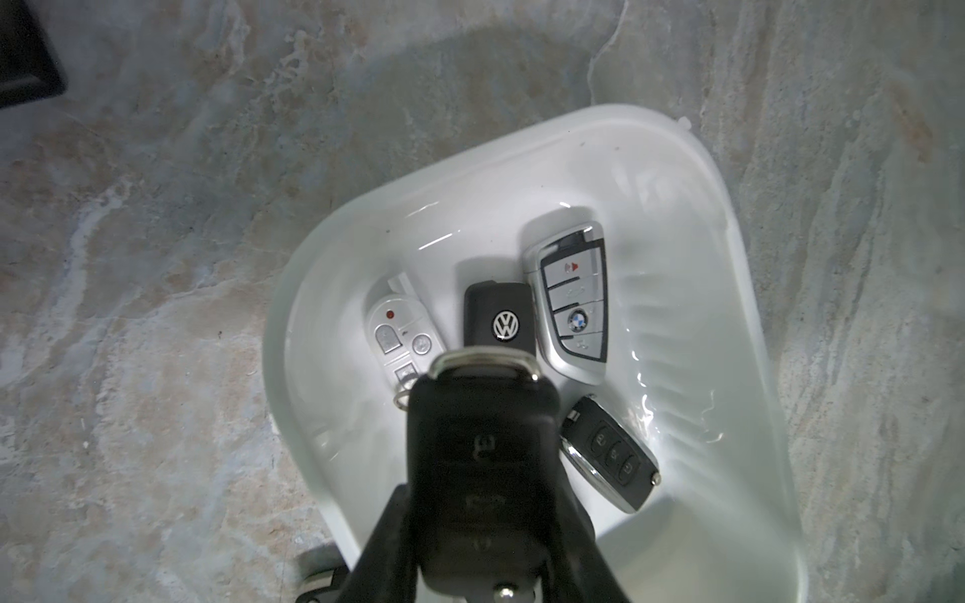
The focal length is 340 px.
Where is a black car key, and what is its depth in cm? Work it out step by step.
Position in the image: (601, 448)
Edge pixels: (585, 477), (629, 435)
Span in pixels = sqrt((629 - 585)^2 + (477 - 435)^2) = 61 px
Physical span: about 3.0 cm
Depth = focal length * physical span / span in pixels = 340 * 3.0 / 61 = 16.7 cm
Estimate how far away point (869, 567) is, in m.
0.26
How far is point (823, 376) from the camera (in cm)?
22.6
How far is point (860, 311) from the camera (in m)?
0.23
